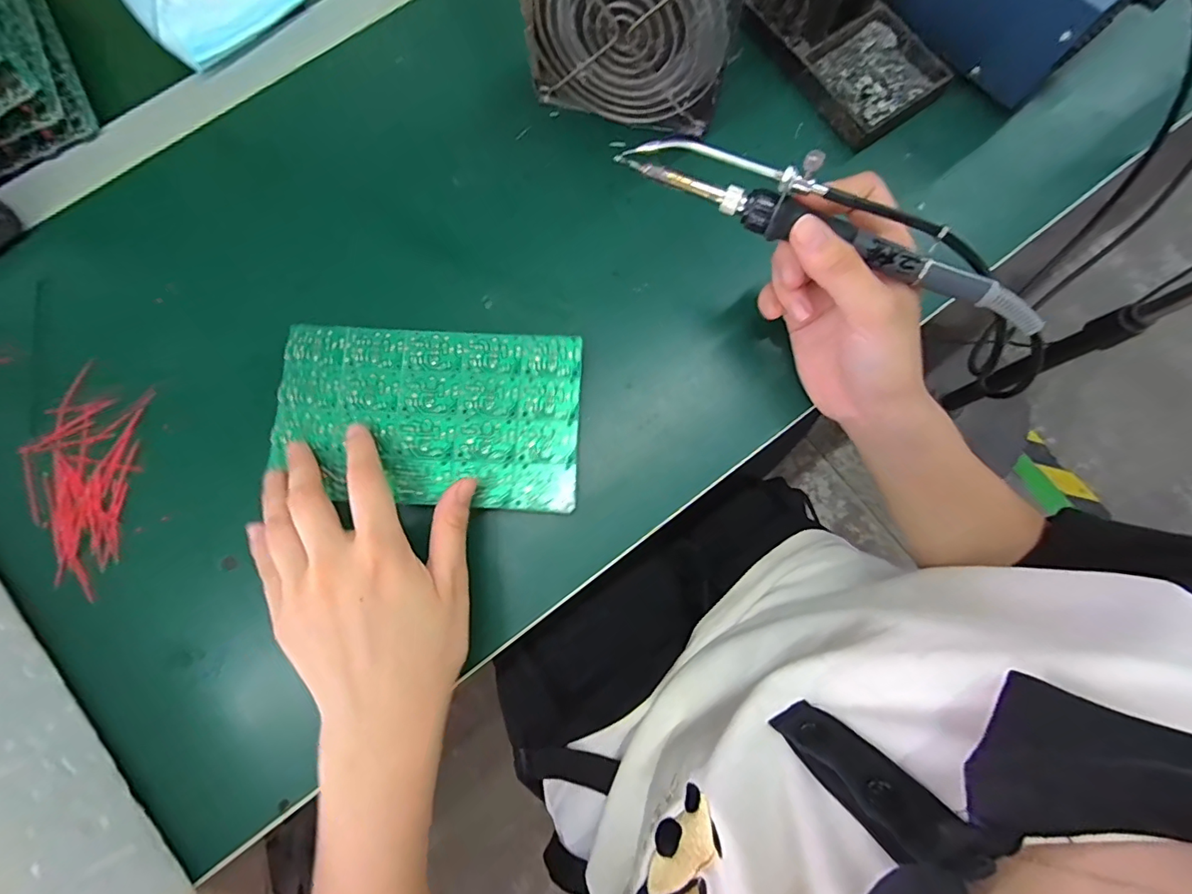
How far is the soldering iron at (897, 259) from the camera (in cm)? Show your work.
Opposite edges: (624, 153), (1044, 324)
Actual size across the view ≈ 21.1 cm
Apparent size = √((1044 − 624)² + (324 − 153)²) = 453 px
Focal length ≈ 500 px
Depth = focal length × actual size / apparent size = 500 × 21.1 / 453 = 23.3 cm
